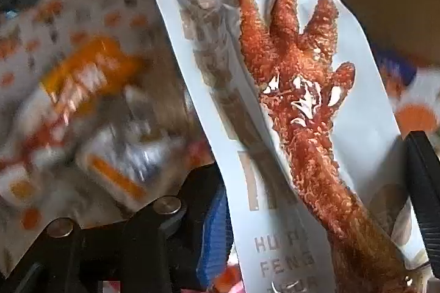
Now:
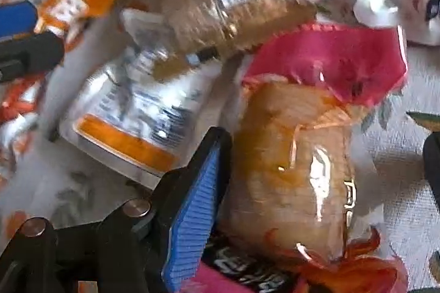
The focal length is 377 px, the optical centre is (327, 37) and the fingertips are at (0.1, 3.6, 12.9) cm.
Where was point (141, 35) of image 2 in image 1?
[135, 108]
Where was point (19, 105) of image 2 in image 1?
[49, 138]
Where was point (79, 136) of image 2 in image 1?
[89, 167]
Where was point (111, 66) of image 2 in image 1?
[113, 124]
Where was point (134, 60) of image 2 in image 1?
[129, 123]
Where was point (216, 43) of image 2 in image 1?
[181, 126]
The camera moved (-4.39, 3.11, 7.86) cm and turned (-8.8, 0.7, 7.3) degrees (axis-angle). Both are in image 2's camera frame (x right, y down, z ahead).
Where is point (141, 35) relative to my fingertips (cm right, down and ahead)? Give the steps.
In image 1: (135, 108)
Lens distortion: too large to triangulate
Depth ~ 15.1 cm
Right of the camera ~ -8.2 cm
Down from the camera ~ -0.1 cm
Offset = (right, down, depth) - fingertips = (-8.2, -0.1, 15.1) - (0.1, 3.6, 12.9) = (-8.3, -3.7, 2.2) cm
Between the fingers? no
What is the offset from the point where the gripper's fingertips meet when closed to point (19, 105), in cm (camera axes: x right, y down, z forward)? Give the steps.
In image 1: (49, 138)
Lens distortion: too large to triangulate
Depth ~ 13.8 cm
Right of the camera ~ -15.3 cm
Down from the camera ~ 3.4 cm
Offset = (right, down, depth) - fingertips = (-15.3, 3.4, 13.8) - (0.1, 3.6, 12.9) = (-15.4, -0.2, 0.9) cm
Between the fingers? no
